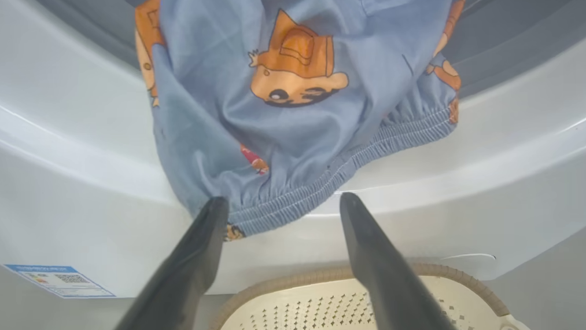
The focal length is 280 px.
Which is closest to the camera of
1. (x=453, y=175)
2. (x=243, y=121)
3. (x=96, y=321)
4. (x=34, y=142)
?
(x=243, y=121)

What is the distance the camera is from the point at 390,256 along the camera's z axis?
0.07m

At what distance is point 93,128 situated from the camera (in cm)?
15.1

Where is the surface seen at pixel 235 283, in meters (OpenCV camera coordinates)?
(-0.058, 0.121, 0.293)

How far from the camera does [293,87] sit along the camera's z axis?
11.3 centimetres

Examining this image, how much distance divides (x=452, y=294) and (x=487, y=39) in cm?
23.7

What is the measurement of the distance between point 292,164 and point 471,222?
7.21 inches

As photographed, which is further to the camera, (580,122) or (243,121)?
(580,122)

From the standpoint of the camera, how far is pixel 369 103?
11.5 cm

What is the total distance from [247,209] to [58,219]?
167mm

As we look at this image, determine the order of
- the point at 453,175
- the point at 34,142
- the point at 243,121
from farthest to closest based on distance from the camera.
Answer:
1. the point at 453,175
2. the point at 34,142
3. the point at 243,121

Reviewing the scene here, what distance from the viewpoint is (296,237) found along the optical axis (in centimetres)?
22.6

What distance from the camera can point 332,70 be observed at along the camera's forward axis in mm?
114

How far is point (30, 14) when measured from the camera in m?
0.11

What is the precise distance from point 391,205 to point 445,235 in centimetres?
7.4

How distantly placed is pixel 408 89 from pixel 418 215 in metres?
0.12

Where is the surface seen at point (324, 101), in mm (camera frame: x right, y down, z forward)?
(13, -26, 114)

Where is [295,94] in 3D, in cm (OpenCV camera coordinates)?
(0.1, -2.8, 11.3)

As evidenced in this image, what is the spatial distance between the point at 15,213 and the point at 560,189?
0.38 metres

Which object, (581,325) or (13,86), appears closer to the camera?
(13,86)

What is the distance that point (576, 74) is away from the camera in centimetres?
14.0

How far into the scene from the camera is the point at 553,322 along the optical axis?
0.36m

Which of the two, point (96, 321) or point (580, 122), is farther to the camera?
point (96, 321)
